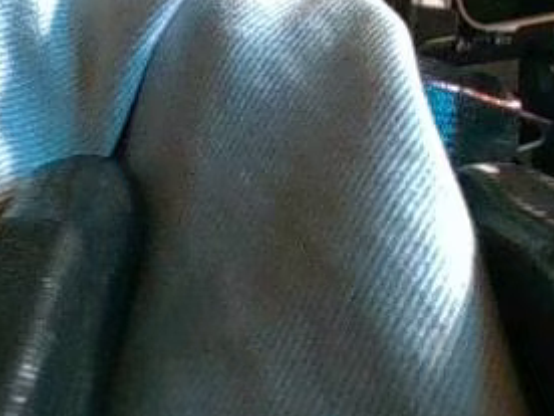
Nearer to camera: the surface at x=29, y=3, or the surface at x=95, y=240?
surface at x=95, y=240
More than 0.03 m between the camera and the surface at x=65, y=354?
Yes
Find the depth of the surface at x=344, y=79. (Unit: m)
0.086
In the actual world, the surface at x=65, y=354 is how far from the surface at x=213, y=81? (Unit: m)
0.037
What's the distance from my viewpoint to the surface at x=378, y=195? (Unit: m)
0.078
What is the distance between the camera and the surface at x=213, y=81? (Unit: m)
0.091
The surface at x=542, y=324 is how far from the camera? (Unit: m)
0.071
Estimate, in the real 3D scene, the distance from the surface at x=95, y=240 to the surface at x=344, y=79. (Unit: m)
0.031
